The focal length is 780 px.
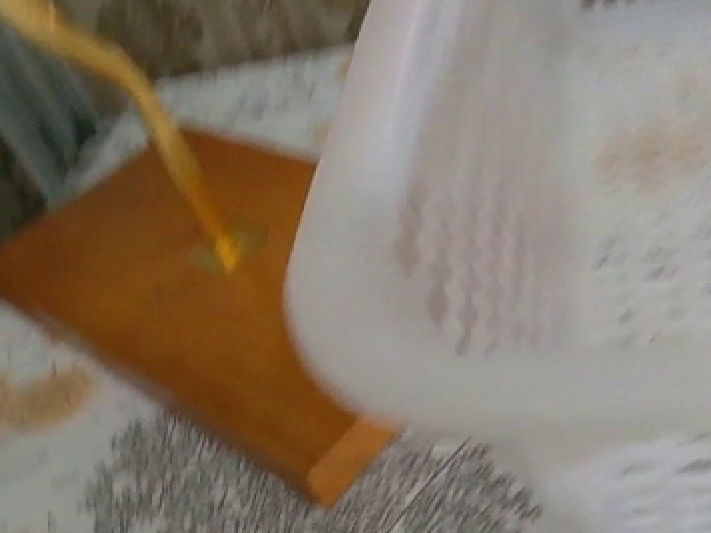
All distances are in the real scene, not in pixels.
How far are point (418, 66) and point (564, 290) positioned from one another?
0.310ft

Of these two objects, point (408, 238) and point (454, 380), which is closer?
point (454, 380)

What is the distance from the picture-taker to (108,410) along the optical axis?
0.277m

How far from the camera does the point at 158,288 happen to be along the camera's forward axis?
293 millimetres

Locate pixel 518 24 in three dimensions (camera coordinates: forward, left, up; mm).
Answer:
(314, -65, 95)

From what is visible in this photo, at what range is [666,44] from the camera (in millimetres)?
355

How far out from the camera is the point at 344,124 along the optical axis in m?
0.161

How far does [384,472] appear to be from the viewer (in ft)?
0.729

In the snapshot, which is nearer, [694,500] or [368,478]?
[694,500]

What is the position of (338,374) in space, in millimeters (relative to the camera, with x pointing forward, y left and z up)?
(109, 2, -15)

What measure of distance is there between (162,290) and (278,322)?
0.184 ft

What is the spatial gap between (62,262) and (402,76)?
7.88 inches

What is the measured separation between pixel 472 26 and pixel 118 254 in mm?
164

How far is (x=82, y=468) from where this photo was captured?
0.851ft

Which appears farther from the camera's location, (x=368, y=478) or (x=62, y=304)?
(x=62, y=304)

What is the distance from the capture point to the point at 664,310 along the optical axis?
23.2 cm

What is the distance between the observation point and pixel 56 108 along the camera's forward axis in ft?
1.644

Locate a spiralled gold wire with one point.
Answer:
[92,58]
